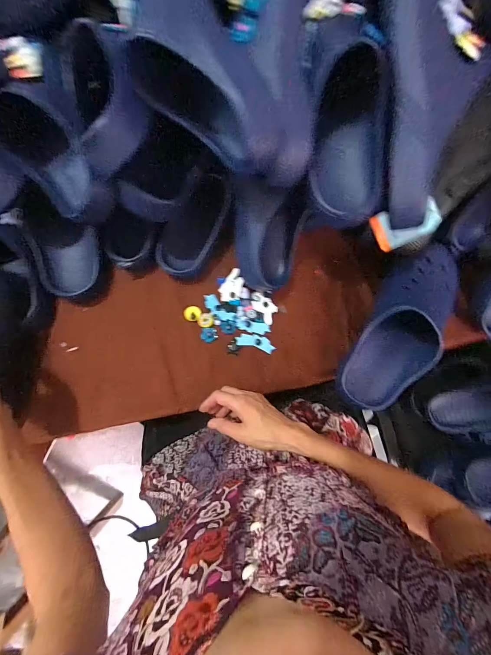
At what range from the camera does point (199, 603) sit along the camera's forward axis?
20.8 centimetres

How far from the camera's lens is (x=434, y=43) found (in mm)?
293

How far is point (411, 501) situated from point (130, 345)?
1.480 ft

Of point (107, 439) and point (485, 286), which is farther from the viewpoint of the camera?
point (107, 439)

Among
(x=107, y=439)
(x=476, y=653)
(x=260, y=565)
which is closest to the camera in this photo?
(x=476, y=653)

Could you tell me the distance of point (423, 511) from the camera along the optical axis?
358 mm

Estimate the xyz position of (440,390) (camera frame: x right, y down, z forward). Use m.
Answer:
(0.423, 0.136, 0.649)

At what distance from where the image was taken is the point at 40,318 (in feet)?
1.540

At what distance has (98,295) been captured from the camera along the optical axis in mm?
499

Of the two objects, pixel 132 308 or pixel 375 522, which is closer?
pixel 375 522

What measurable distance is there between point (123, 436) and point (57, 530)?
809 mm

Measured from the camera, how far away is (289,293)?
0.515 m

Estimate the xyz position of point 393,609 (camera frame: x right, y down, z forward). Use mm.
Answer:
(88, 167, 177)

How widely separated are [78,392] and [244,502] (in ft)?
1.027

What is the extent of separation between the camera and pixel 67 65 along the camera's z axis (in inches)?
14.01

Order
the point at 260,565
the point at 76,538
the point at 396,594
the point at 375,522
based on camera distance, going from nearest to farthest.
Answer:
the point at 396,594 → the point at 260,565 → the point at 375,522 → the point at 76,538

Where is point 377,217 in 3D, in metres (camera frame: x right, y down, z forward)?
(0.189, -0.157, 0.430)

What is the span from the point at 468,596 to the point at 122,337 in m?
0.484

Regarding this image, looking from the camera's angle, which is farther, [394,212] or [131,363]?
[131,363]

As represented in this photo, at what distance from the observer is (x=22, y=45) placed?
0.374 m

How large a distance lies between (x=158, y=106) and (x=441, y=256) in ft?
1.500

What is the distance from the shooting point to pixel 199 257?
485 millimetres

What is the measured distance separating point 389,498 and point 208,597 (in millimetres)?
256
